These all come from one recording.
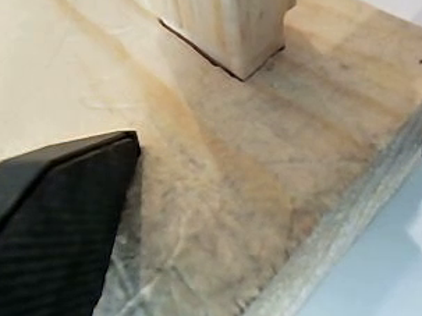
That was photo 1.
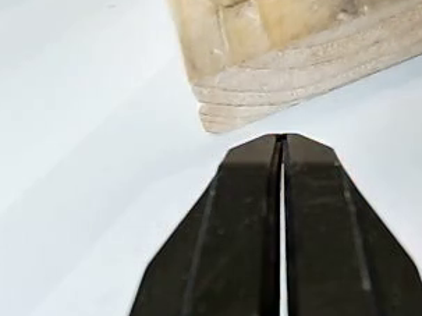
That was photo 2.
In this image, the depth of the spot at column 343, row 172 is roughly 7 centimeters.
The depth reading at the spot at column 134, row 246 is 13 centimeters.
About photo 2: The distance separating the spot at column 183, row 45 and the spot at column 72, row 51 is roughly 9 centimeters.
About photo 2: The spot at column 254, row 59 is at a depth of 12 centimeters.
